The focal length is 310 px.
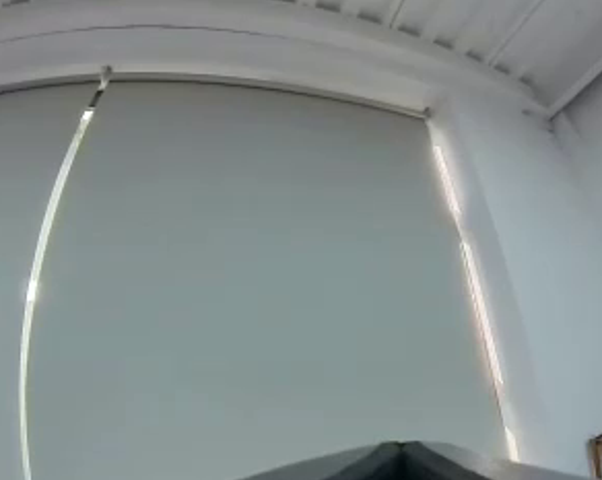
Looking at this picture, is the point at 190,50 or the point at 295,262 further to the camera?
the point at 190,50

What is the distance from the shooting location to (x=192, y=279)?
3.652 ft

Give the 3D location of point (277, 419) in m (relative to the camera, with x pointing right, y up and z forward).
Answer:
(-0.103, -0.572, 0.929)

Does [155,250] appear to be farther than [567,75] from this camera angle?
No

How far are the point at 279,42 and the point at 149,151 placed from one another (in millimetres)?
803

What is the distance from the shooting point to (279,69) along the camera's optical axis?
1576 millimetres

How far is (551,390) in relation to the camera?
2.847 feet

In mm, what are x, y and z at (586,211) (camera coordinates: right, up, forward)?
(1792, 261, 1466)

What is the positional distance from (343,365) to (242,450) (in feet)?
1.441

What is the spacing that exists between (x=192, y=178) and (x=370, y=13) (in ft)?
4.307

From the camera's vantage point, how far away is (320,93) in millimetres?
1651

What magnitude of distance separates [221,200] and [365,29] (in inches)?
47.41

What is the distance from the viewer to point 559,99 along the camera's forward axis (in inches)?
64.32

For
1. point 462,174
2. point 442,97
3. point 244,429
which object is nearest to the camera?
point 244,429

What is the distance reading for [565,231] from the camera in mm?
1312

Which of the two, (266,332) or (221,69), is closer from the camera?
(266,332)

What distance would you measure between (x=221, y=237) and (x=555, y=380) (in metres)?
1.457

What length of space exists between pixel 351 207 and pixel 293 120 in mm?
544

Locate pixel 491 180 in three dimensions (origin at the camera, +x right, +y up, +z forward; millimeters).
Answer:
(918, 329, 1347)

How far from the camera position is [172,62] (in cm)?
150.0

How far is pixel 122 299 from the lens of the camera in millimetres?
1046

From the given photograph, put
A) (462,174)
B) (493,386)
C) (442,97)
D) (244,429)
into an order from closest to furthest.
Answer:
(244,429)
(493,386)
(462,174)
(442,97)

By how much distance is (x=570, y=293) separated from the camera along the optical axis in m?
1.115
